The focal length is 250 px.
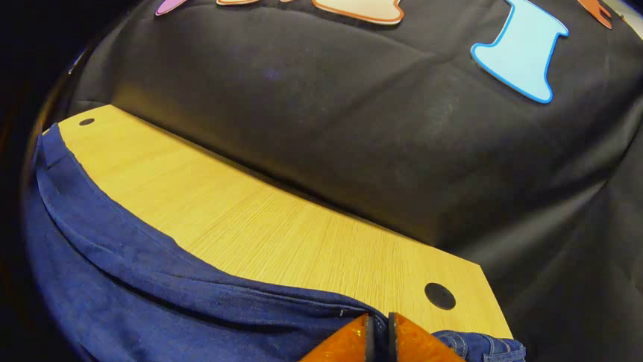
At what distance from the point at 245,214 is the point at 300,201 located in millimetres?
106

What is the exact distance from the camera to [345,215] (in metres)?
0.406

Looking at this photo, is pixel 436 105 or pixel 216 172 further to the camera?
pixel 216 172

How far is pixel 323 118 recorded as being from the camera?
35.4 centimetres

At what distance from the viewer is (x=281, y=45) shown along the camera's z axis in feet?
1.067

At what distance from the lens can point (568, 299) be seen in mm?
271

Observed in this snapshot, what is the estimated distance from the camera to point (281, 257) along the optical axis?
264 mm

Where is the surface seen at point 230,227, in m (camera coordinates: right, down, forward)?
(-0.118, 0.061, 0.283)

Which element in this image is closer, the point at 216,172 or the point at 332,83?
the point at 332,83

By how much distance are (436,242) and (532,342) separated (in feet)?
1.591

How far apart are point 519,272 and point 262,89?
2.401ft

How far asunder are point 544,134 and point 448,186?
22.0 centimetres

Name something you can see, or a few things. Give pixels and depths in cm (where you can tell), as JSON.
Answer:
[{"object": "jeans", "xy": [165, 310]}, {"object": "table", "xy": [262, 228], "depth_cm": 30.2}]

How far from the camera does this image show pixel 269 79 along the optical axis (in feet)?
1.142

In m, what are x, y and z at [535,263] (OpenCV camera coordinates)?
(0.531, 0.224, 0.386)

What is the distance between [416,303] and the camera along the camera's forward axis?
24.4 centimetres

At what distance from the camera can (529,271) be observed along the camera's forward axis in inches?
15.64
